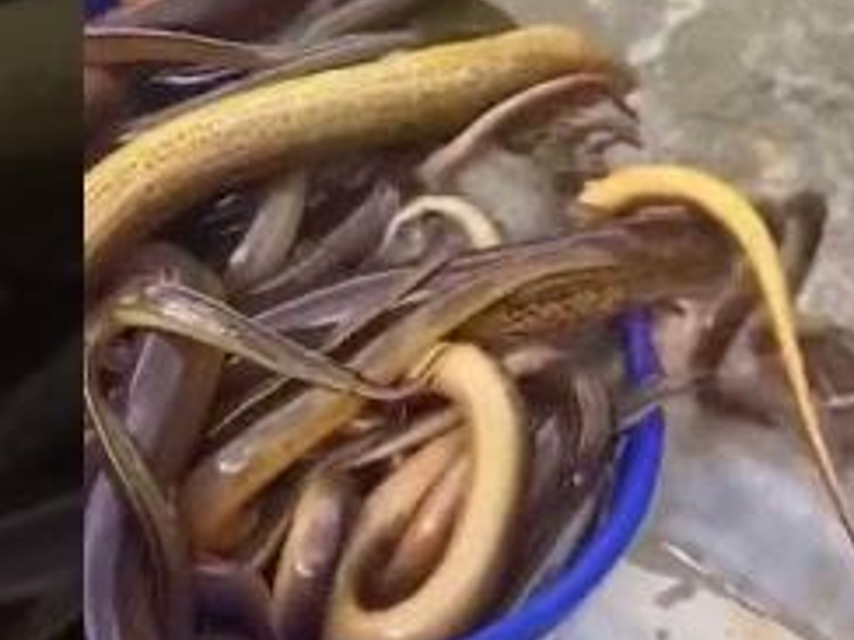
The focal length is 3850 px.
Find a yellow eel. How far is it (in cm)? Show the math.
Location: (313, 131)
Edges: (82, 208), (586, 40)
Span in pixels = sqrt((586 - 82)^2 + (208 - 40)^2) = 531 px
True span ≈ 26.0 cm
Depth = focal length * true span / span in pixels = 3850 * 26.0 / 531 = 188.5 cm
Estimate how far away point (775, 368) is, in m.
1.903
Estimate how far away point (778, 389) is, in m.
1.904
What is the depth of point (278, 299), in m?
1.880
